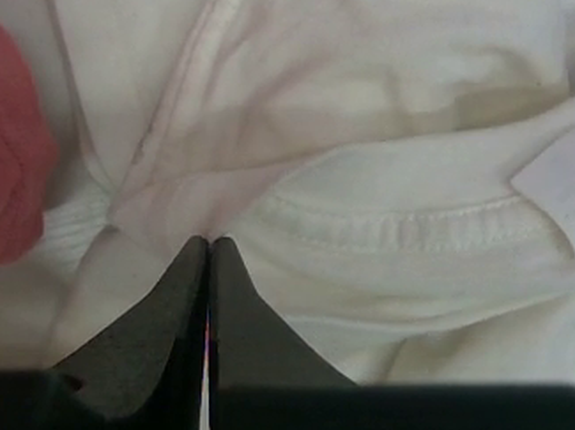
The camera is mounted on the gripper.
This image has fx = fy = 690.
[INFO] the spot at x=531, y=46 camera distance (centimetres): 18.2
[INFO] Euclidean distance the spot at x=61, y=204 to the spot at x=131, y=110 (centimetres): 4.0
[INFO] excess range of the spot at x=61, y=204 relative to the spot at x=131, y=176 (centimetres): 3.1
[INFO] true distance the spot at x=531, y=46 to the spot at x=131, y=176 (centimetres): 11.2
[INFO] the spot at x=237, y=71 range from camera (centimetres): 19.0
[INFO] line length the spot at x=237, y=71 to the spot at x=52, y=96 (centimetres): 6.3
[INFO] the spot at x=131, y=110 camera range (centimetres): 20.5
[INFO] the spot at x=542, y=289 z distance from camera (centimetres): 18.8
